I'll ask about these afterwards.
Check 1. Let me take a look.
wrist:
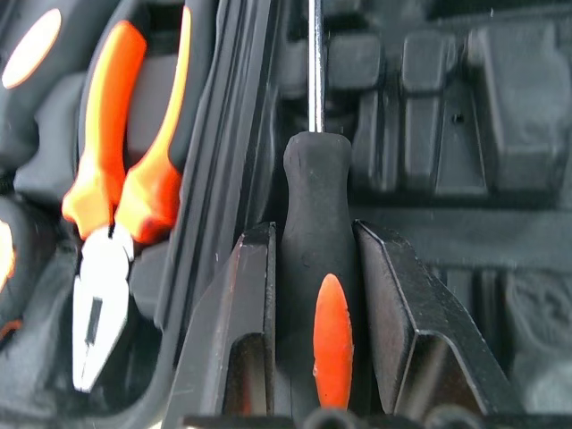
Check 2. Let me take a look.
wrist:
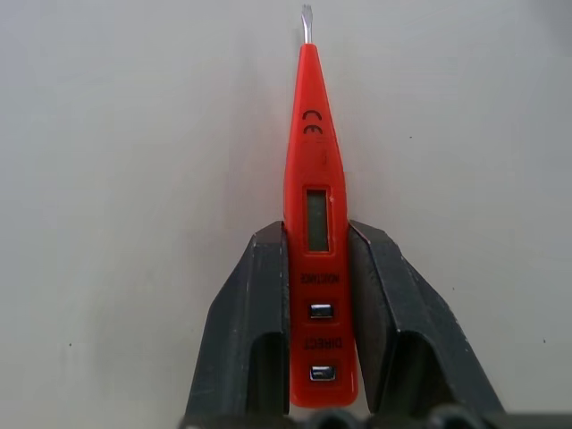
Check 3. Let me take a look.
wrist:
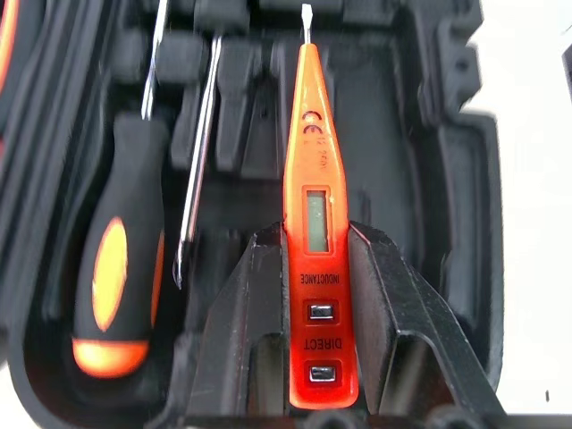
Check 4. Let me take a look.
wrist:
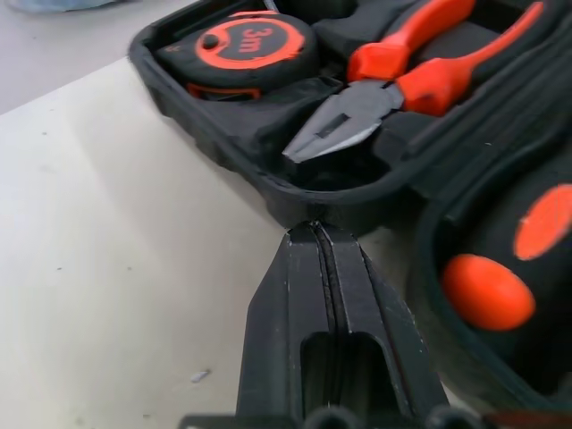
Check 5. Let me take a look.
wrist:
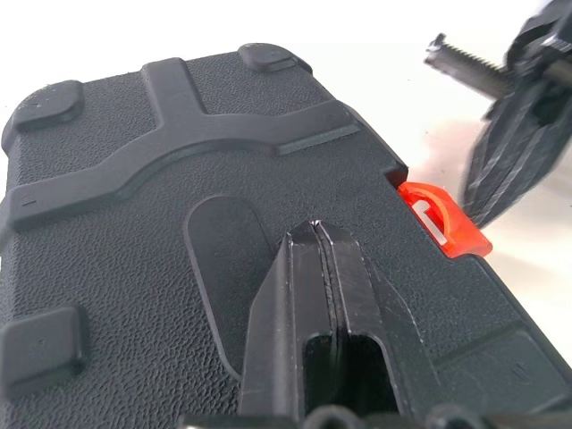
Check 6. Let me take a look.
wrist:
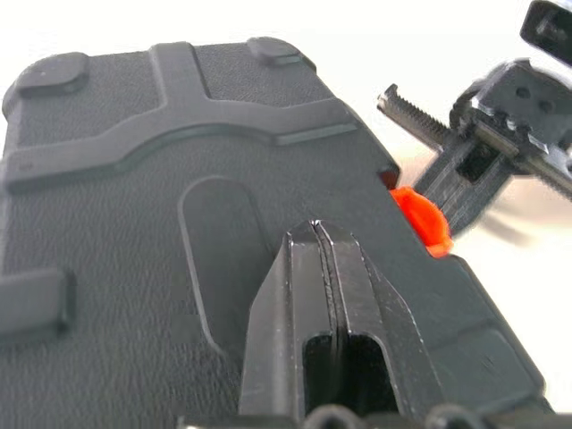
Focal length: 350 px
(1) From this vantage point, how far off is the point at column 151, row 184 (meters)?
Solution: It's about 0.110 m away.
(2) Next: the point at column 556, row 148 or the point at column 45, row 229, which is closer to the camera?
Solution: Closer: the point at column 45, row 229
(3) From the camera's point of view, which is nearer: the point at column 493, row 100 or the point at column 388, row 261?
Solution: It looks like the point at column 388, row 261 is nearer.
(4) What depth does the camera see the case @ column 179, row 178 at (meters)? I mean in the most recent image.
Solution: About 0.113 m.
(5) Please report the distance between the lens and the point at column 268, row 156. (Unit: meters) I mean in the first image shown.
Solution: Close to 0.109 m.
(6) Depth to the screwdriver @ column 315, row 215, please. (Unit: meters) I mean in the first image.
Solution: I'd estimate 0.085 m.
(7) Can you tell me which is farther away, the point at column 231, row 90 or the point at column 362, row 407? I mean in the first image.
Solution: Probably the point at column 231, row 90.
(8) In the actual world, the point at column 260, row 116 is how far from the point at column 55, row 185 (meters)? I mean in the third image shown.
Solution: Around 0.071 m.
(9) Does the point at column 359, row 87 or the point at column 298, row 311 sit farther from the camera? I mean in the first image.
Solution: The point at column 359, row 87 is the more distant one.
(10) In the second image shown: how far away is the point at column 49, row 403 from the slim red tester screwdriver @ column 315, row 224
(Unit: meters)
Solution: About 0.077 m.
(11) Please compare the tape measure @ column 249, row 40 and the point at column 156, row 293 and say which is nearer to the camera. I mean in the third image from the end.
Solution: The point at column 156, row 293 is closer to the camera.
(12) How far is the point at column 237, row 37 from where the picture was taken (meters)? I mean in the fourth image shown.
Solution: Roughly 0.146 m from the viewpoint.
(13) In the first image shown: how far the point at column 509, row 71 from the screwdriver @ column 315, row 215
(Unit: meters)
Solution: Looks like 0.068 m.
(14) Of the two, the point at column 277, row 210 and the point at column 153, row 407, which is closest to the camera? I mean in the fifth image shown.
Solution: The point at column 153, row 407.
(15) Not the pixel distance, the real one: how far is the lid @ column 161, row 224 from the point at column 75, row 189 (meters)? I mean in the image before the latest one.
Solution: About 0.032 m.
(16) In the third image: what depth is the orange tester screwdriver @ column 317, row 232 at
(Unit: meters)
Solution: Around 0.089 m.
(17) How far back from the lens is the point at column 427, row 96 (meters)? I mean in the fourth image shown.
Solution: About 0.123 m from the camera.
